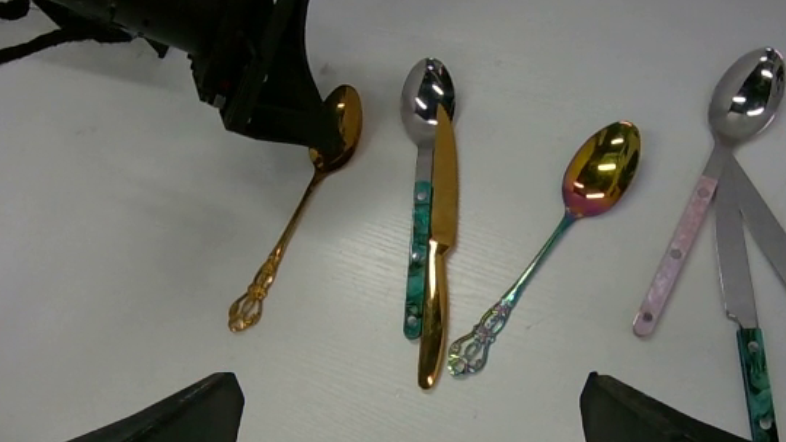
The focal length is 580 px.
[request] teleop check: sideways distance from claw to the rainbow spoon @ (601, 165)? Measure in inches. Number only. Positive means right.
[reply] 5
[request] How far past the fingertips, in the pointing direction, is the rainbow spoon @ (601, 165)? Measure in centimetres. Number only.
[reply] 23
